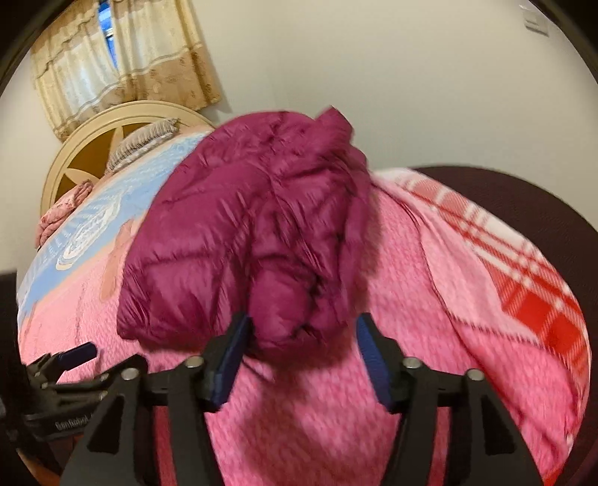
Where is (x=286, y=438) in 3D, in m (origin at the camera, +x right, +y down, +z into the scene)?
(-0.008, 0.106, 0.104)

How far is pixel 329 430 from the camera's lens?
10.3cm

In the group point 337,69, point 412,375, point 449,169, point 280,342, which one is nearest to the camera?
point 412,375

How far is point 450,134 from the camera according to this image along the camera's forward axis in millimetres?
681

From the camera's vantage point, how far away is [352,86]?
3.146 ft

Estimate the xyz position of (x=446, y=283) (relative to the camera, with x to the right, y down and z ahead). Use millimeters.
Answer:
(111, 20, 150)

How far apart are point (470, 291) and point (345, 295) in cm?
9.9

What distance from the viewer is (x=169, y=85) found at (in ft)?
3.882

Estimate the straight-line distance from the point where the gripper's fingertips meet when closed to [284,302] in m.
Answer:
0.016

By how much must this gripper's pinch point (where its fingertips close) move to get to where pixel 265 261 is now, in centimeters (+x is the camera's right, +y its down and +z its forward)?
(-2.3, -3.4, 0.9)

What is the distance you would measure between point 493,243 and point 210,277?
0.231 m

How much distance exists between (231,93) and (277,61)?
0.485 metres

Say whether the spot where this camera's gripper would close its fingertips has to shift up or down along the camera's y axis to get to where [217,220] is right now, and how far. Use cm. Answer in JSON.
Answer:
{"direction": "up", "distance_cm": 6.1}

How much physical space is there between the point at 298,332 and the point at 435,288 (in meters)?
0.110

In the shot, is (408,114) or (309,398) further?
(408,114)

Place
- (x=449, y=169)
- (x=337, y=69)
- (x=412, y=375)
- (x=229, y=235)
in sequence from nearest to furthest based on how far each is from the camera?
1. (x=412, y=375)
2. (x=229, y=235)
3. (x=449, y=169)
4. (x=337, y=69)

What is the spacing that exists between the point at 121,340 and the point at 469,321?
288 millimetres

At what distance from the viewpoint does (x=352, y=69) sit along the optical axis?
86.4 centimetres

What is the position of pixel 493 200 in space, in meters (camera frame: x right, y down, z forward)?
(0.246, -0.073, 0.209)

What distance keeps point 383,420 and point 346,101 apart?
1401 millimetres

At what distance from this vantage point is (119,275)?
22.3 centimetres

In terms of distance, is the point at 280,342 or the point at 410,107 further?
the point at 410,107

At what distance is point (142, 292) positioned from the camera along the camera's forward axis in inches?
5.25

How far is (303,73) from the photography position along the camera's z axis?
116.7 centimetres

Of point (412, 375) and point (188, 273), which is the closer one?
point (412, 375)

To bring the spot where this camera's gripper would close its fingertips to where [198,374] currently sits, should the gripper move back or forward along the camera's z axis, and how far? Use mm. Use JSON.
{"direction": "back", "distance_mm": 60}

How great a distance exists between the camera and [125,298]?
13.1 cm
